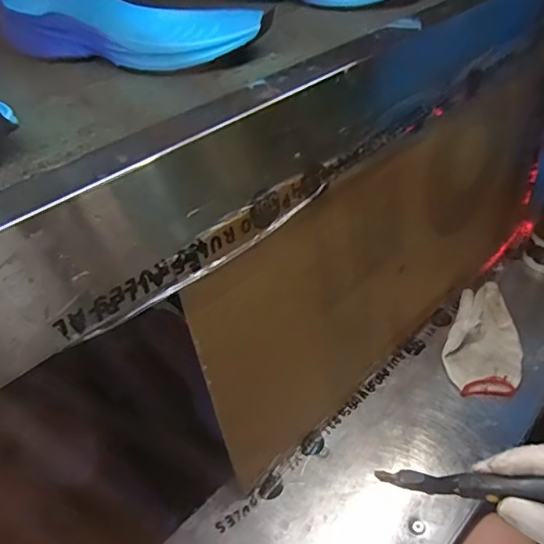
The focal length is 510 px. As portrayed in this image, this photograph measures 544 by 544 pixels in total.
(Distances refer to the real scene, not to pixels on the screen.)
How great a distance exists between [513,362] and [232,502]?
412mm

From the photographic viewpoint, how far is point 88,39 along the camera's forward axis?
46.9 centimetres

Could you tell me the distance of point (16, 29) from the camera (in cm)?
49.3

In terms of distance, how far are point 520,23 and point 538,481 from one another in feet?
1.956

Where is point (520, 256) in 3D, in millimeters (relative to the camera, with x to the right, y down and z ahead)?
(430, -27, 850)

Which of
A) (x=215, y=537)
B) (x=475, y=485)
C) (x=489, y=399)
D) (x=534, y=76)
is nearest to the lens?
(x=475, y=485)

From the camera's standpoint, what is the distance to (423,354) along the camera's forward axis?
703mm

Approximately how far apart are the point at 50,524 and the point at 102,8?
526 millimetres

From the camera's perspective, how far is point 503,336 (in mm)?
692

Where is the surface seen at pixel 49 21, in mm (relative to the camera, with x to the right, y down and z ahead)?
(-195, -220, 479)

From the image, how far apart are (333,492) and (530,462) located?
0.325 metres

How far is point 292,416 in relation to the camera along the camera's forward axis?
1.968ft

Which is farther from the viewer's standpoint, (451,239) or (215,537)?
(451,239)

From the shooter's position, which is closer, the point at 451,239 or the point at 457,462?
the point at 457,462

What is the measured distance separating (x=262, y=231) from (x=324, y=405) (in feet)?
0.966

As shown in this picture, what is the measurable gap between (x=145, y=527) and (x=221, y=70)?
497 millimetres

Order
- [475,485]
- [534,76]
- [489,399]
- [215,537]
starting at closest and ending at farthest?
[475,485] < [215,537] < [489,399] < [534,76]

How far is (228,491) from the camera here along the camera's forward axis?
1.913 feet

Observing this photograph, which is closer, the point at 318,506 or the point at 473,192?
the point at 318,506

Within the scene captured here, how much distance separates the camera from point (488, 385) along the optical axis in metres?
0.643

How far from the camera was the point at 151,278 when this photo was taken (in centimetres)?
37.1

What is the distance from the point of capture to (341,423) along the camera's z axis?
63.1 centimetres

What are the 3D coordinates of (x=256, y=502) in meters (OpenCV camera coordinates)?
(-0.017, 0.262, 0.560)
